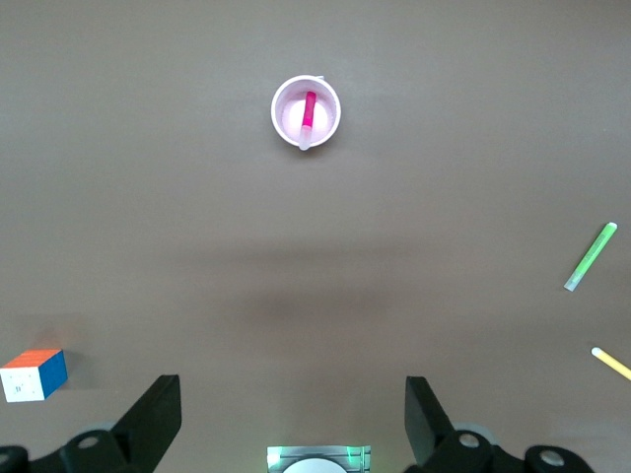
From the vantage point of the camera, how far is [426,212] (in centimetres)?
62.4

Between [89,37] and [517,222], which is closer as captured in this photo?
[89,37]

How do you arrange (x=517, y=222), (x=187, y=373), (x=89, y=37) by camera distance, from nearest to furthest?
(x=89, y=37) < (x=517, y=222) < (x=187, y=373)

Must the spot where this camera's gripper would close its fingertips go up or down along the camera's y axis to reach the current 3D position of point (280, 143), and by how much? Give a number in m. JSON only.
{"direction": "up", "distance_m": 0.214}

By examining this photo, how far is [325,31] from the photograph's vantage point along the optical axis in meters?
0.561

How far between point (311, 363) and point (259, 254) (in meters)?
0.215

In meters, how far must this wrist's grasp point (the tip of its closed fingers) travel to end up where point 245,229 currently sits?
0.476

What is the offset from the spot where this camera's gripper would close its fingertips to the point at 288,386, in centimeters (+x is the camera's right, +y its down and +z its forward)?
(-4.4, 20.0, 52.0)

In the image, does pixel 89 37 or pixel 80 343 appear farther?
pixel 80 343

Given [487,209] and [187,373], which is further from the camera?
[187,373]

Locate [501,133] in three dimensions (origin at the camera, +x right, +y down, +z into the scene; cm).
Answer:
(28.9, -17.0, 60.0)

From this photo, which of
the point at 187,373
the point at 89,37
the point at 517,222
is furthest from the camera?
the point at 187,373

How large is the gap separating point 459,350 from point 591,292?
0.249m

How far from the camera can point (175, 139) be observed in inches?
23.16

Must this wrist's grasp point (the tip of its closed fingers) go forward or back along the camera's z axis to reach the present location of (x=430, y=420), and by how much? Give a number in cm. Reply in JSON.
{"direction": "back", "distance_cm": 4.8}

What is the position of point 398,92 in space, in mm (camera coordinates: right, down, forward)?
(123, -228, 583)

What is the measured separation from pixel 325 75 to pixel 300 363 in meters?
0.479

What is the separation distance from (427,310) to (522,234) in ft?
0.668

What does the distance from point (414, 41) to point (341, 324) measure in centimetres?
46.5

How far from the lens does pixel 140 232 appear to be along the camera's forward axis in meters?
0.618

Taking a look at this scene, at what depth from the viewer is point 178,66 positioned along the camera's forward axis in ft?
1.857

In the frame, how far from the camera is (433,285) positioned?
25.63 inches

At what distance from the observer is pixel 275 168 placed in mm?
602

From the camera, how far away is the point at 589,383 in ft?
2.300

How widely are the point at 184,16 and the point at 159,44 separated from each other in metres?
0.056

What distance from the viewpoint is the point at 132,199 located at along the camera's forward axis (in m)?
0.606

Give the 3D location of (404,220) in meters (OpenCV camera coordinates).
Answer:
(0.141, -0.034, 0.626)
